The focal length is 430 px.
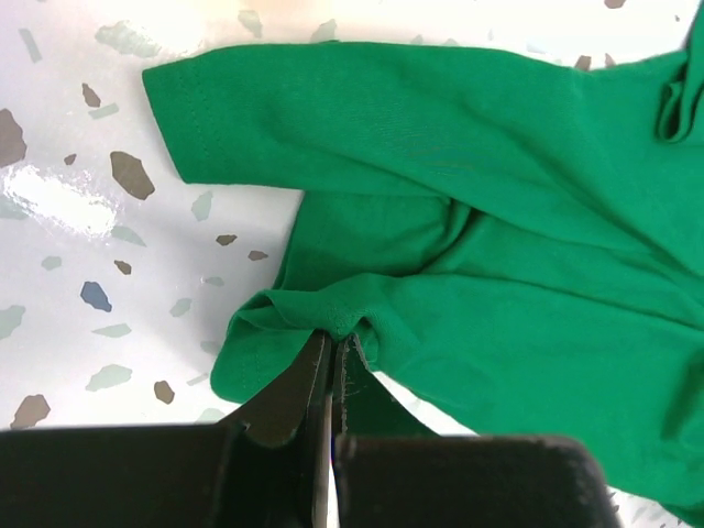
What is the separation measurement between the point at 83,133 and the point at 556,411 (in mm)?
331

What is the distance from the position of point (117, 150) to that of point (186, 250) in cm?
4.9

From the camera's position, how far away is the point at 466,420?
0.283m

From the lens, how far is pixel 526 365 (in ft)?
0.937

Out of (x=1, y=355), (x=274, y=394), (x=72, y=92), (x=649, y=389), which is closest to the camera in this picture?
(x=274, y=394)

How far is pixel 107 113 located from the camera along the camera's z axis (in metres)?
0.166

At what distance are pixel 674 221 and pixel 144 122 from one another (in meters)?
0.316

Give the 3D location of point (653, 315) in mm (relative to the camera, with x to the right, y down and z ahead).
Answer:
(213, 34, 306)

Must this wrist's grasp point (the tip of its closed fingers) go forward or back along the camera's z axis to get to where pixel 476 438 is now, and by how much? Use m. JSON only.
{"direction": "back", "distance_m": 0.115}

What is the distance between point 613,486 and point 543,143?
308 mm

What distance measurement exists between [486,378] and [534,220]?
0.108 metres

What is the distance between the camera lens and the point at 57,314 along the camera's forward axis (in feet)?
0.599

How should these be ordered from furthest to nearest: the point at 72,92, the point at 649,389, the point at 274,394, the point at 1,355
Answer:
the point at 649,389
the point at 1,355
the point at 72,92
the point at 274,394

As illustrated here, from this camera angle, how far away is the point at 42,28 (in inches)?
5.96

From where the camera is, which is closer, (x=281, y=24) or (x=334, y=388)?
(x=334, y=388)

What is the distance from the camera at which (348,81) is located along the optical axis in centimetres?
17.5

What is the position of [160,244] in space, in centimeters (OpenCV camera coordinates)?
(-8.8, -1.0, 18.8)

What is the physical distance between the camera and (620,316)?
292mm

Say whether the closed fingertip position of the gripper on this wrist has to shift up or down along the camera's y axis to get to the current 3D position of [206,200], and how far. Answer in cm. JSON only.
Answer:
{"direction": "up", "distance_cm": 5.4}

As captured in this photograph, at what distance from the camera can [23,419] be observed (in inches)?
7.54

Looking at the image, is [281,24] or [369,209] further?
[369,209]

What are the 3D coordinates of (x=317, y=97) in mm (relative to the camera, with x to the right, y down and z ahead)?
(-17, -68, 171)

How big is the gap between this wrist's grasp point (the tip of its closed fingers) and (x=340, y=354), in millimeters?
33

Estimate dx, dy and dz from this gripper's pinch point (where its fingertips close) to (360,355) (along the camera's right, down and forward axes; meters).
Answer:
(0.008, -0.001, -0.032)

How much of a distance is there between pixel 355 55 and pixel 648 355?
1.032ft

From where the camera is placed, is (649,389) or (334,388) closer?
(334,388)

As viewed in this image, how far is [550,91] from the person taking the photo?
0.615 ft
